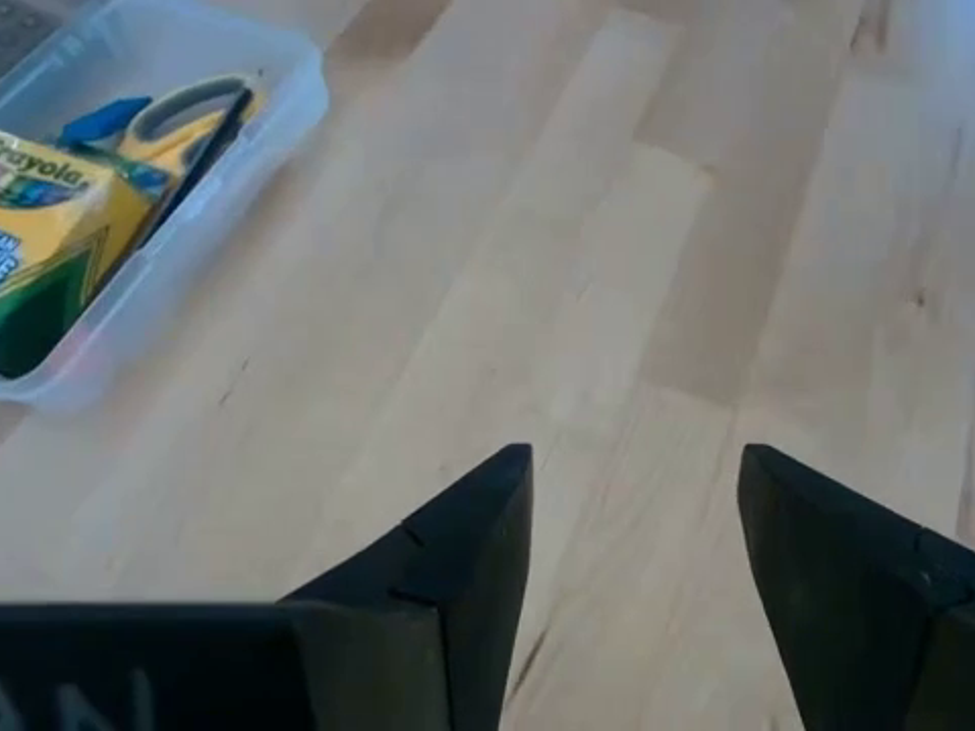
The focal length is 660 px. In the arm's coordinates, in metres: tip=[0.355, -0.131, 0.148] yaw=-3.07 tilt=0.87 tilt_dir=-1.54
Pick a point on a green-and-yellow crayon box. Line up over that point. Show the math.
Green-and-yellow crayon box: pixel (31, 214)
Where the gripper would land: (579, 632)
Gap right in the picture ≈ -0.240 m
Gap up in the picture ≈ 0.161 m
Picture right, in the arm's axes = (cos(yaw), sin(yaw)) = (cos(-3.07), sin(-3.07)) = (-0.997, -0.072)
Picture up, in the arm's axes = (-sin(yaw), cos(yaw)) = (0.072, -0.997)
Move = gap right * picture right + gap up * picture up = -0.240 * (-0.997, -0.072) + 0.161 * (0.072, -0.997) = (0.251, -0.143) m
New position = tip + move = (0.355, -0.131) + (0.251, -0.143) = (0.606, -0.274) m
Distance to move = sqrt(0.251^2 + (-0.143)^2) = 0.289 m
Lined up already (within 0.02 m)? 0.289 >= 0.02, so no
